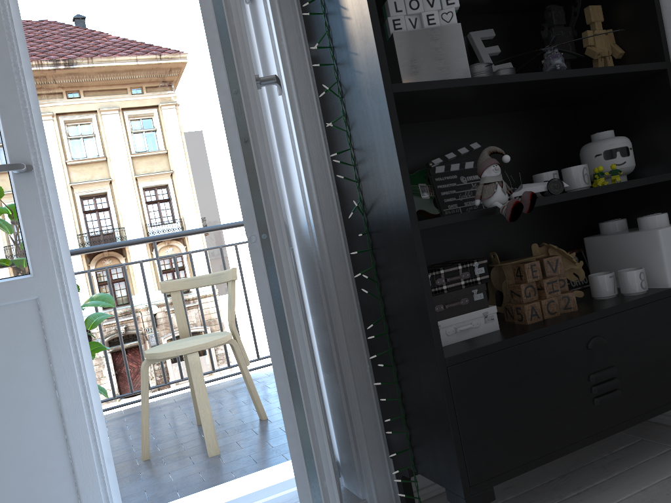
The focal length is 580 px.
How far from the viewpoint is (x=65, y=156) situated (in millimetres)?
21943

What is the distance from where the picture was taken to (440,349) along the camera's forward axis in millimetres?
1258

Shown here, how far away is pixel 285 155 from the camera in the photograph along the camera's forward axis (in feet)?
5.32

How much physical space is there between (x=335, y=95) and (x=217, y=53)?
39cm

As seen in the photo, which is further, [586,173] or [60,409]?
[586,173]

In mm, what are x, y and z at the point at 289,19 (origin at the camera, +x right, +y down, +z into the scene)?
(-124, -634, 1557)

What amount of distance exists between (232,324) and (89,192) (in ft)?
71.0

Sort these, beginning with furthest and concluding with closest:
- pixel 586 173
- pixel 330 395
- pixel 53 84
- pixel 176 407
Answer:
pixel 53 84 > pixel 176 407 > pixel 330 395 > pixel 586 173

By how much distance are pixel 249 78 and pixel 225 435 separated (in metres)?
1.86

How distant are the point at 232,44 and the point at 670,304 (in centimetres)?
129

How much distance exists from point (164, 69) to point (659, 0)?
23.9 meters

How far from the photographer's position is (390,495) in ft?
5.22

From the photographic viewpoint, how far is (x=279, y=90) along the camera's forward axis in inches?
45.2

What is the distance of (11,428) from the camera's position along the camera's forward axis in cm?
139

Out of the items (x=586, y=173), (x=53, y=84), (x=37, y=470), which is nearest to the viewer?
(x=37, y=470)

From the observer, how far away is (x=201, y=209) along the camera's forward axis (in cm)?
4405

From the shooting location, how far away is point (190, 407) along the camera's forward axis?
3.19 m

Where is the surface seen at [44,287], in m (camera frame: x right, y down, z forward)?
(-0.72, 0.08, 1.43)

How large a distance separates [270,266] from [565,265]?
0.96m

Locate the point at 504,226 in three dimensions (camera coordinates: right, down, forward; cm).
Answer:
(51, -9, 176)

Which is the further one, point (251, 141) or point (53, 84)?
point (53, 84)

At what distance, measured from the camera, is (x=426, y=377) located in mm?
1311

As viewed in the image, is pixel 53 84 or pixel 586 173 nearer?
pixel 586 173
